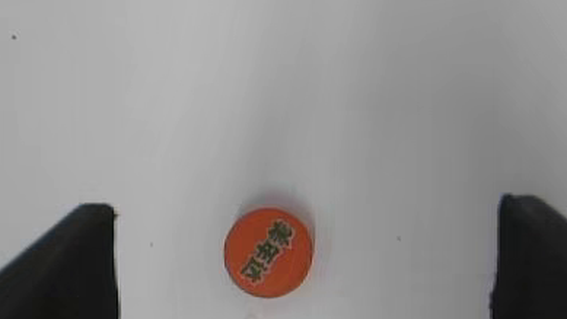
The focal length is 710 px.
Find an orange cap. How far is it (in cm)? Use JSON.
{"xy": [268, 246], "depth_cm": 22.6}
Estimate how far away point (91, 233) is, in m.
0.105
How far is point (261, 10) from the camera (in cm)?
25.3
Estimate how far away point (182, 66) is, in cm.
25.1
